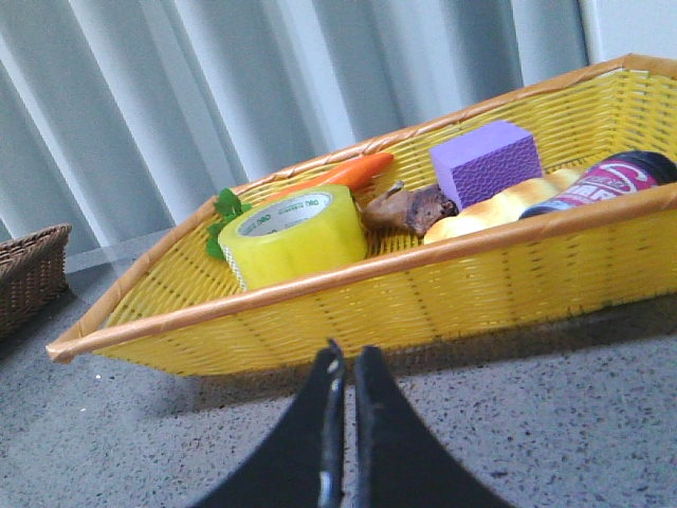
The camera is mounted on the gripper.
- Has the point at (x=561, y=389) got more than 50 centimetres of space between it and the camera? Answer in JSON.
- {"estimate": false}
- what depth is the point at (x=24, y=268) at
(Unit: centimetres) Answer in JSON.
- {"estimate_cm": 54.1}
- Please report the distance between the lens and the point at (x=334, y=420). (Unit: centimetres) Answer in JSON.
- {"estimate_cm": 8.1}
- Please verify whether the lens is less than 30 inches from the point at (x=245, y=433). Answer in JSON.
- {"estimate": true}
